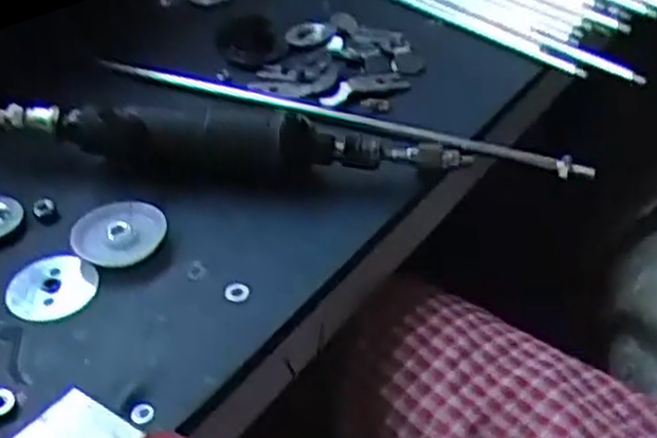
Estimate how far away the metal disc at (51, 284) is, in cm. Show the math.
Endpoints: (6, 305), (98, 272)
True size ≈ 5.0 cm
Size in the image = √((98 − 6)² + (305 − 272)²) = 98 px
Focal length ≈ 820 px
Distance = focal length × true size ÷ size in the image = 820 × 5.0 ÷ 98 = 41.8 cm
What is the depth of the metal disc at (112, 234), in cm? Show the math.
Endpoints: (69, 234), (166, 234)
True size ≈ 5.2 cm
Size in the image = 166 − 69 = 97 px
Distance = focal length × true size ÷ size in the image = 820 × 5.2 ÷ 97 = 44.0 cm
